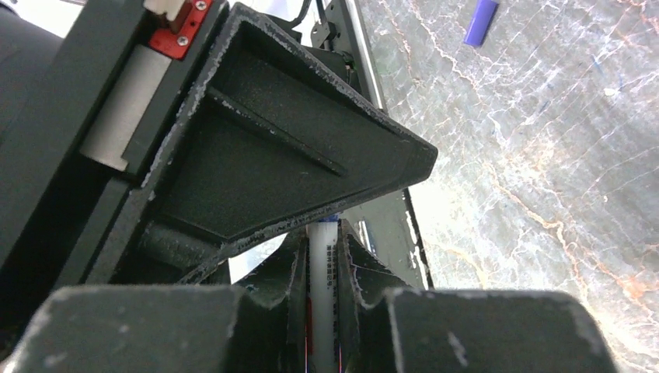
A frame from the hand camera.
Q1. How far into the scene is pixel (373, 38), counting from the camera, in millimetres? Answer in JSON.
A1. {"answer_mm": 347}

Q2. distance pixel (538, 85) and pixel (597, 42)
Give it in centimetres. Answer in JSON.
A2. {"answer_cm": 3.5}

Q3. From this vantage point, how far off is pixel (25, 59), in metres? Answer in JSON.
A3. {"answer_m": 0.075}

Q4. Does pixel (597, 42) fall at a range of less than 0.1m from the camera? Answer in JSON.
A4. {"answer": false}

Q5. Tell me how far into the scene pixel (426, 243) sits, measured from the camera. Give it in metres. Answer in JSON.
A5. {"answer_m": 0.294}

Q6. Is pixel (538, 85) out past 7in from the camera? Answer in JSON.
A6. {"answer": true}

